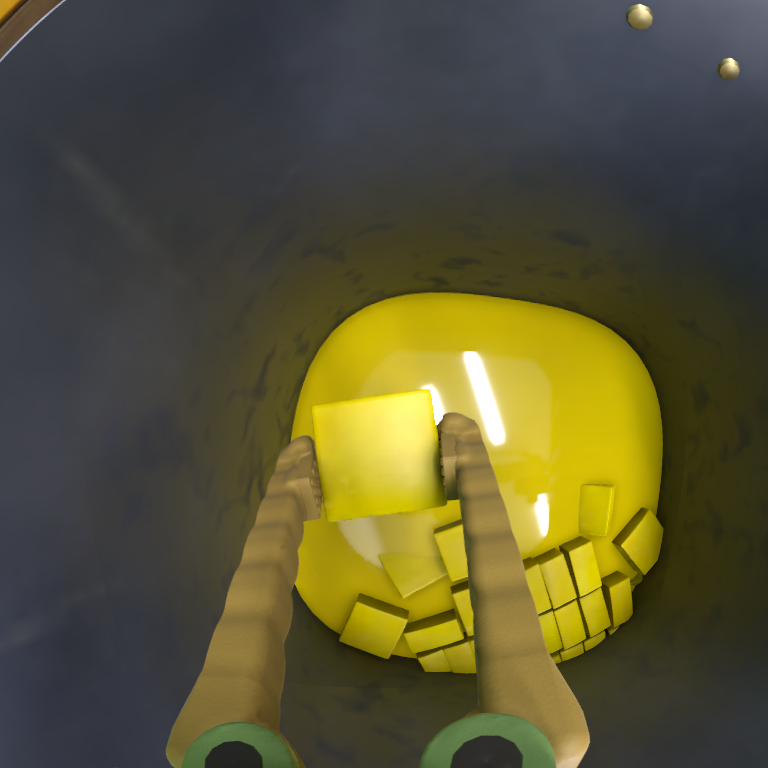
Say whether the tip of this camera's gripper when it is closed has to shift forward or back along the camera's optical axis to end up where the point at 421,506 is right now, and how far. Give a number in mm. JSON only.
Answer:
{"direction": "back", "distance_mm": 19}

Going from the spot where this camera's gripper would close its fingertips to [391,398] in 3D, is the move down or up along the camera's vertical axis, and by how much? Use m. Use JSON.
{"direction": "up", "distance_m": 0.025}

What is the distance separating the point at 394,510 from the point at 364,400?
47mm

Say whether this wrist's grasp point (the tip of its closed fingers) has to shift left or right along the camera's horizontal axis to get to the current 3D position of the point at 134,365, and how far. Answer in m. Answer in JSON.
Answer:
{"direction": "left", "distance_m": 0.095}

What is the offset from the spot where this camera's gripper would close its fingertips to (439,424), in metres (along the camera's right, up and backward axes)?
(0.025, 0.013, 0.007)

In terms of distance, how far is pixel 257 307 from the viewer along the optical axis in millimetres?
209

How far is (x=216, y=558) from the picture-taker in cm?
20.0

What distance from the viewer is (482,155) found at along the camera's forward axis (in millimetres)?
170

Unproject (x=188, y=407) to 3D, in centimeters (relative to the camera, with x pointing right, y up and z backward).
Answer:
(-9.4, -1.1, -17.1)

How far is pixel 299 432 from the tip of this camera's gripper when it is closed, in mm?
184

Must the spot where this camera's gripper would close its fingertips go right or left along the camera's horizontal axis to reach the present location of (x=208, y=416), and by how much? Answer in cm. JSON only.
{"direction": "left", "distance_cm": 9.1}

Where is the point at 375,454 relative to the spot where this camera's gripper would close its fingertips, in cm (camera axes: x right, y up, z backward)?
(-0.2, 0.2, 1.7)

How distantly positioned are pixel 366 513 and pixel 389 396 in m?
0.049

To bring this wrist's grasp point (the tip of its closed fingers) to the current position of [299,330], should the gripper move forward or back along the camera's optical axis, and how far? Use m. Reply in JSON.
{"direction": "forward", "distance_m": 0.113}

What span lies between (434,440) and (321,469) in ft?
0.155

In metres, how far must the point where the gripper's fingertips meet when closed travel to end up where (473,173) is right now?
0.153

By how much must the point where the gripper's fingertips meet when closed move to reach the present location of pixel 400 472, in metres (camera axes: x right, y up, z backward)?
(0.008, -0.005, 0.018)

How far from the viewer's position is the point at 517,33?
0.326 feet

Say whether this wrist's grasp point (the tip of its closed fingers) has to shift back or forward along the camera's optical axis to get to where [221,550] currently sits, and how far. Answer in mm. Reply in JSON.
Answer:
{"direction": "forward", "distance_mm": 36}

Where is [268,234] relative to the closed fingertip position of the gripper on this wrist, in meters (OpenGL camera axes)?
(-0.056, 0.106, -0.007)
